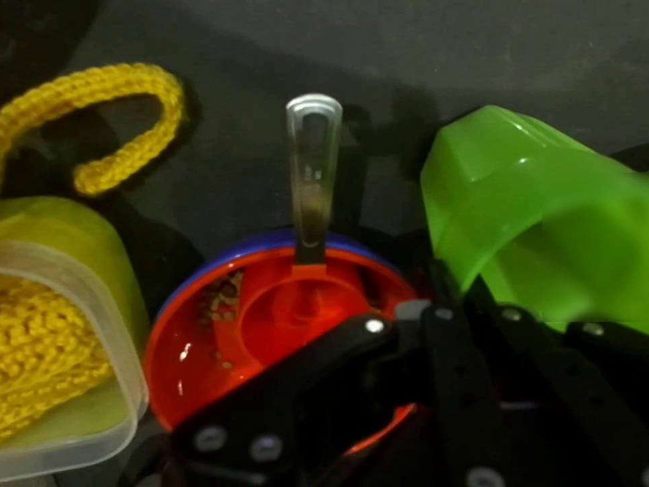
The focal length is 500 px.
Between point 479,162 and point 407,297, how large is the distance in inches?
3.15

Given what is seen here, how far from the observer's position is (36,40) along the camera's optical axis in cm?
20.3

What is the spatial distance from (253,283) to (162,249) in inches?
2.42

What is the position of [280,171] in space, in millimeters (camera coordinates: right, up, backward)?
(-21, 35, -242)

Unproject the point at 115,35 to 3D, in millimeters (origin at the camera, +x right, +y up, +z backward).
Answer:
(-83, 83, -204)

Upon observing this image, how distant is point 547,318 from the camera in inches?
7.14

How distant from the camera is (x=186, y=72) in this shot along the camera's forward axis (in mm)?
214

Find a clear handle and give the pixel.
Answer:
(314, 168)

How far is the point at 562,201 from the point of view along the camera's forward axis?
130mm

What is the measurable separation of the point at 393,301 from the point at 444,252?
9.8 cm

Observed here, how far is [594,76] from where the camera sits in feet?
0.758

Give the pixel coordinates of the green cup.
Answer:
(489, 162)

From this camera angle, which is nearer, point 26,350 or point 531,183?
point 531,183

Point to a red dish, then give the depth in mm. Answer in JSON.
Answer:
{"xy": [185, 379], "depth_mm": 266}

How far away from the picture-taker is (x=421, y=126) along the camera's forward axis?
23.6 cm

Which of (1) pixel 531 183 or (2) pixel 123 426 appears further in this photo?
(2) pixel 123 426

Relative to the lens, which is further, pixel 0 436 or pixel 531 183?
pixel 0 436

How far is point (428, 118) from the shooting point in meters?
0.235

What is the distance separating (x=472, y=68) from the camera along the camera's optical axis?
8.82 inches

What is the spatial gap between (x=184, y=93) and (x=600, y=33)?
0.190m
